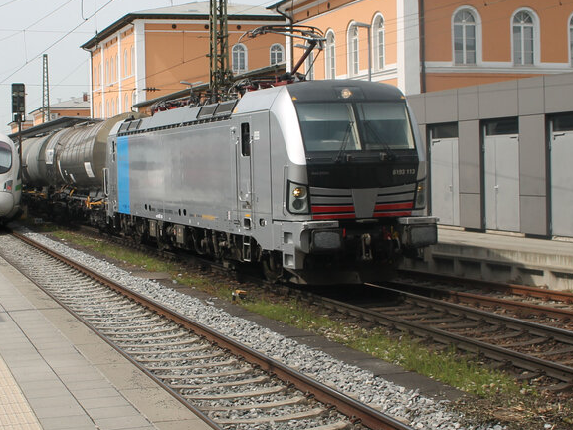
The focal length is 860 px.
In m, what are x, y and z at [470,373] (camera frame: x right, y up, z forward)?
(1.66, -1.44, 8.08)

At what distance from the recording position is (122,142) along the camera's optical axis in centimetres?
2013

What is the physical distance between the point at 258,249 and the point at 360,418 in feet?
22.4

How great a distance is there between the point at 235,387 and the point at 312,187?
14.1 ft

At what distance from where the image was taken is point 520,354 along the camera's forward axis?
847 centimetres

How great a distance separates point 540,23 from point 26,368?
27.4 meters

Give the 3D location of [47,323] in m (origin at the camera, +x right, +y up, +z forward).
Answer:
(-2.76, -1.26, 9.84)

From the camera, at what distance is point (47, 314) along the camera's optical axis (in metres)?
10.5

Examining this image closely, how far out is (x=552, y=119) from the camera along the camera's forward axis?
17854mm

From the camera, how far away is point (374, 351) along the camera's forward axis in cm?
915

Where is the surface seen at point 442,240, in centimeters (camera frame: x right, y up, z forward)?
(316, -51, 1800)

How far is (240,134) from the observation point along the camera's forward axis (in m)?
13.0

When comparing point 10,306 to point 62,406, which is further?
point 10,306

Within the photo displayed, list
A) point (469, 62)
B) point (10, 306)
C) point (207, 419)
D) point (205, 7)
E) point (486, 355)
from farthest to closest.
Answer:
point (205, 7) → point (469, 62) → point (10, 306) → point (486, 355) → point (207, 419)

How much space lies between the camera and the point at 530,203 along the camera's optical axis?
18.4m

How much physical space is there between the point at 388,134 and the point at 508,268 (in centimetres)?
427

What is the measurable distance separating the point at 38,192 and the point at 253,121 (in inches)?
977

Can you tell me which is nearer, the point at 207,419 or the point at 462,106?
the point at 207,419

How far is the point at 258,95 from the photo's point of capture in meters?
12.7

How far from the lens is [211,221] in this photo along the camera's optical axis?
14394 mm

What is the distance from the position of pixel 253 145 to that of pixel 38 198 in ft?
81.3

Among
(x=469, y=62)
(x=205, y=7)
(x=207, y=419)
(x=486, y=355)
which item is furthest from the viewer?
(x=205, y=7)

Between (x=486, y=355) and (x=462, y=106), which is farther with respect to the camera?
(x=462, y=106)
